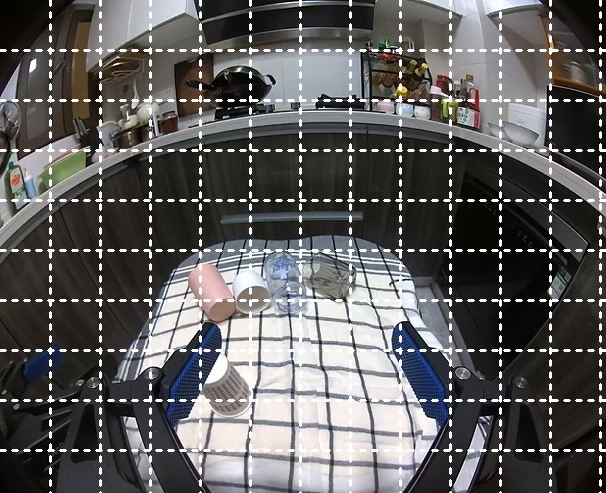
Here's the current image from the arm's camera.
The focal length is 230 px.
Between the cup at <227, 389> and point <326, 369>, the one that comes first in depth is the cup at <227, 389>.
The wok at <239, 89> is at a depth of 750 mm.
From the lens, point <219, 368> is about 243 mm away.
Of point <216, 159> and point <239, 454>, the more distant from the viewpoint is point <216, 159>.
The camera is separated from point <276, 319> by 421 mm.
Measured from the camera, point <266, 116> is 662 mm away.
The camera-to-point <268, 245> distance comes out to 624 mm.
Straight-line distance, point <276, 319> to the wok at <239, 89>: 910 mm.
